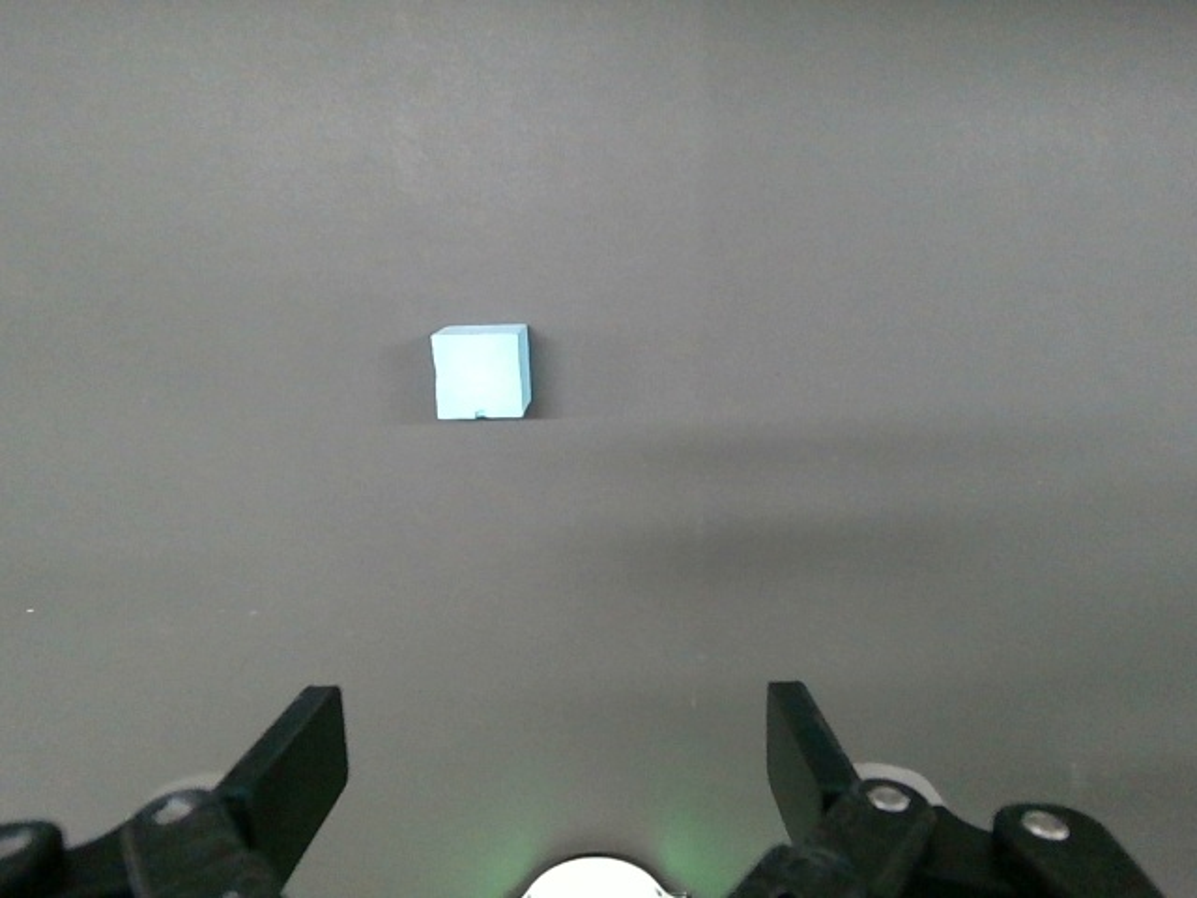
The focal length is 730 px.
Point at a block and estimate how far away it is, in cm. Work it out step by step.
Pixel: (479, 360)
Endpoints: (479, 327), (482, 418)
Size in pixels = sqrt((482 - 479)**2 + (418 - 327)**2) = 91 px
Real size ~ 6.3 cm
Depth = focal length * real size / size in pixels = 730 * 6.3 / 91 = 50.5 cm
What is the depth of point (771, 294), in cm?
55.1
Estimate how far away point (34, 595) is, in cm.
60.7
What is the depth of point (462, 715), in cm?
64.4
